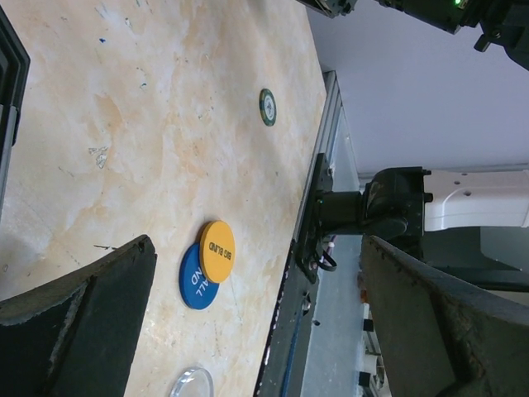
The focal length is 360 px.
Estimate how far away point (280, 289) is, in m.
0.41
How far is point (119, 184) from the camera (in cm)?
19.6
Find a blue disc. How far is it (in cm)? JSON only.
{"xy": [198, 289], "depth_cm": 25.4}
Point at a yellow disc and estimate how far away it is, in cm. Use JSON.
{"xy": [218, 237], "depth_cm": 27.5}
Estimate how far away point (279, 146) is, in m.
0.42
